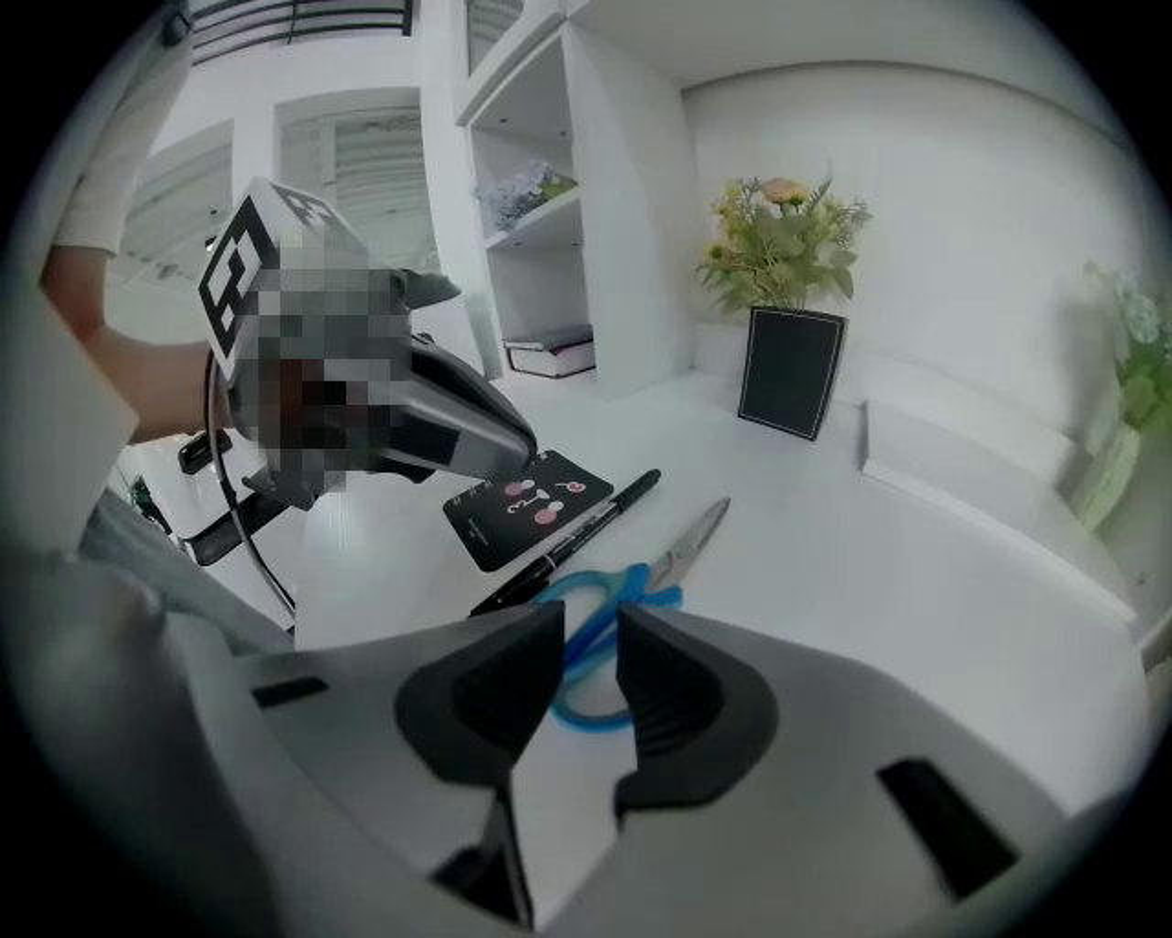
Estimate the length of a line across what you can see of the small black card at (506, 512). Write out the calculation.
True size ≈ 9.8 cm
Edge pixels: (461, 543), (578, 466)
Size in the image = √((578 - 461)² + (543 - 466)²) = 140 px
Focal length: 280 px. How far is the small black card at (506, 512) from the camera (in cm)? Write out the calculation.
Depth = focal length · true size / size in the image = 280 · 9.8 / 140 = 19.6 cm
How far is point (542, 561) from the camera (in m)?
0.139
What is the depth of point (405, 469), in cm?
13.7
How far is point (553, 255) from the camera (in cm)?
47.4
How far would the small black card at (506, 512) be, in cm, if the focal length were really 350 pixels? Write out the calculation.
Depth = focal length · true size / size in the image = 350 · 9.8 / 140 = 24.5 cm
